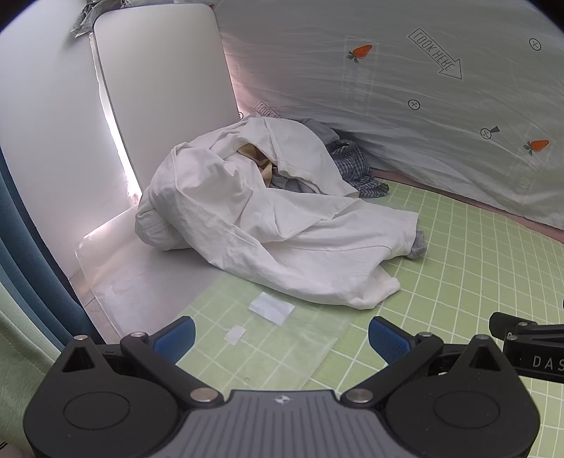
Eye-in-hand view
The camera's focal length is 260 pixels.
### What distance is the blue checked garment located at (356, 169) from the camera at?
62.5cm

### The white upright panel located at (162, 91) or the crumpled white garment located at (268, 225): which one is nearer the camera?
the crumpled white garment

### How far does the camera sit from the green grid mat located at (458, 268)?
38.9cm

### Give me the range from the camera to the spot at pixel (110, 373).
6.0cm

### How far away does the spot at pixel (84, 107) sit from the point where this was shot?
40.4cm

